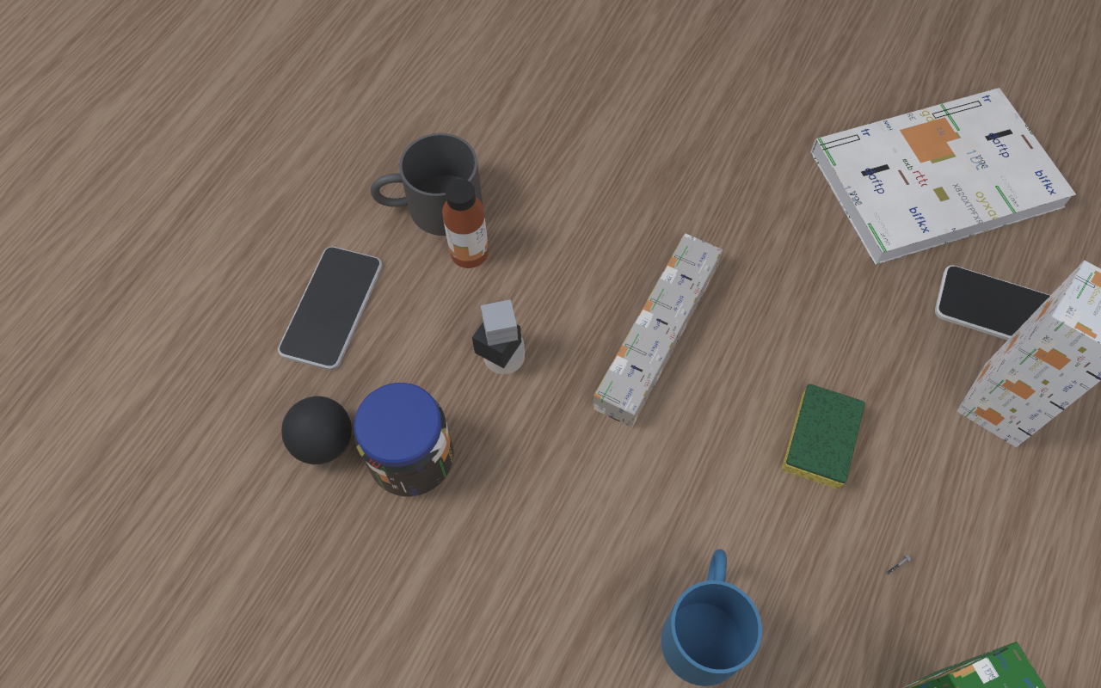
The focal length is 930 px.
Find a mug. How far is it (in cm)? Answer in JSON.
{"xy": [711, 629], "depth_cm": 84.6}
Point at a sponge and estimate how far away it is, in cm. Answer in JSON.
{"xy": [824, 436], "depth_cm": 90.7}
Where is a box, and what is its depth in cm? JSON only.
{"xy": [1042, 362], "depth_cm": 81.2}
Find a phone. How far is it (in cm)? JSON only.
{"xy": [985, 302], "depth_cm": 99.4}
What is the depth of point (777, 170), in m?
1.084
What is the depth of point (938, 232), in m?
1.014
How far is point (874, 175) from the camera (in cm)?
104.9
